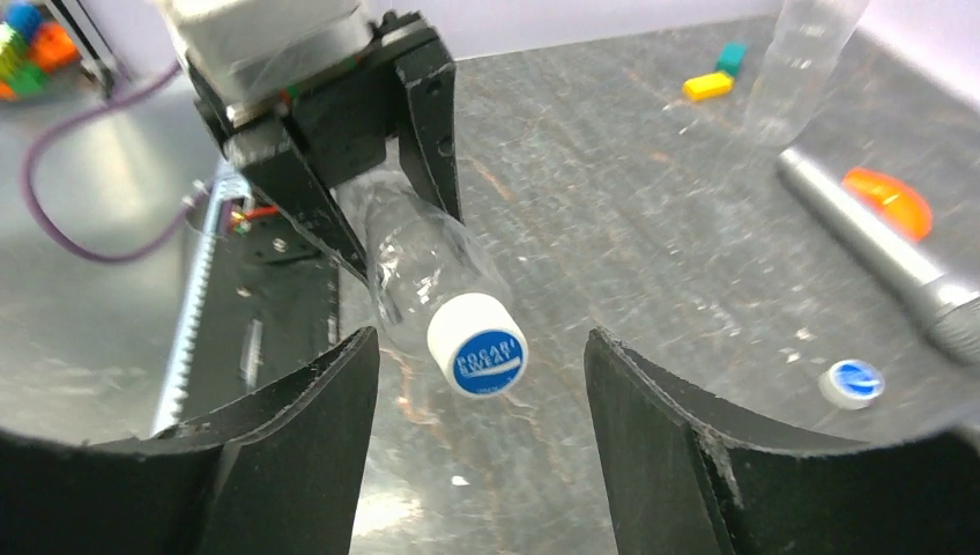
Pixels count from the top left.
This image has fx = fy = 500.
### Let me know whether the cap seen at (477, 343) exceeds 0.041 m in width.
No.

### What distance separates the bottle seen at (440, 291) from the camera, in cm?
About 18 cm.

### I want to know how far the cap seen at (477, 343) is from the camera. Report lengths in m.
About 0.16 m.

